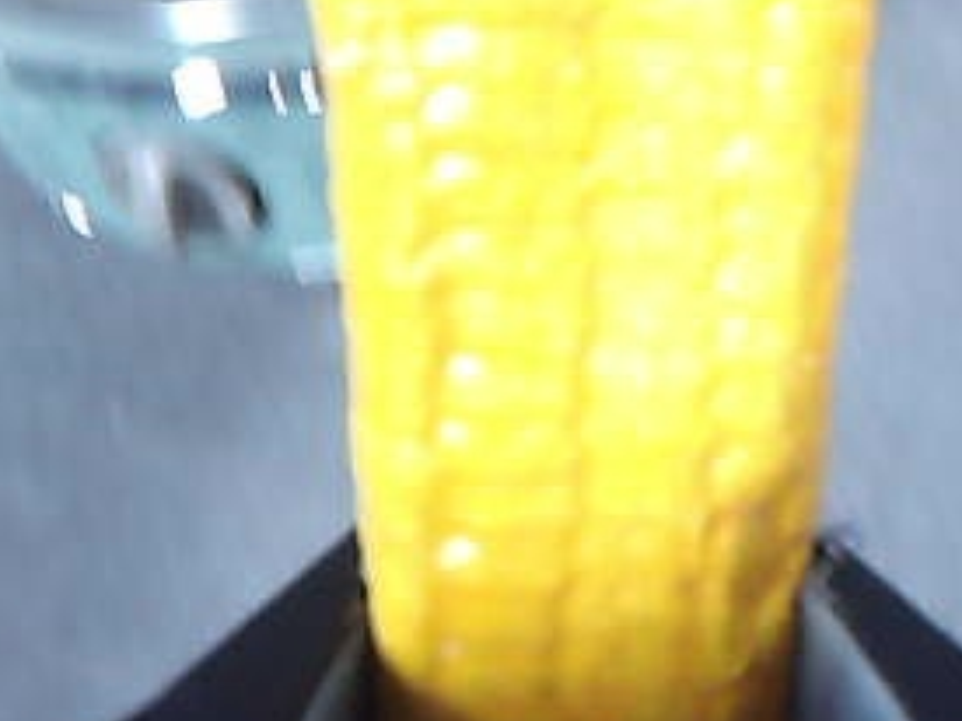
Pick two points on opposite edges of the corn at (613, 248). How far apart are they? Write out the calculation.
True size: about 3.1 cm
Edges: (341, 248), (844, 248)
Apparent size = 844 - 341 = 503 px
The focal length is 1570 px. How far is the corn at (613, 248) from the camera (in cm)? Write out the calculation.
Depth = focal length * true size / apparent size = 1570 * 3.1 / 503 = 9.7 cm
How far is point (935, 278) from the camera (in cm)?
43.1
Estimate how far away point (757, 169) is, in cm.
9.4
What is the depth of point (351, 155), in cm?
9.5
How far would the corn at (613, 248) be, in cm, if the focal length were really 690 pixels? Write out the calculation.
Depth = focal length * true size / apparent size = 690 * 3.1 / 503 = 4.3 cm
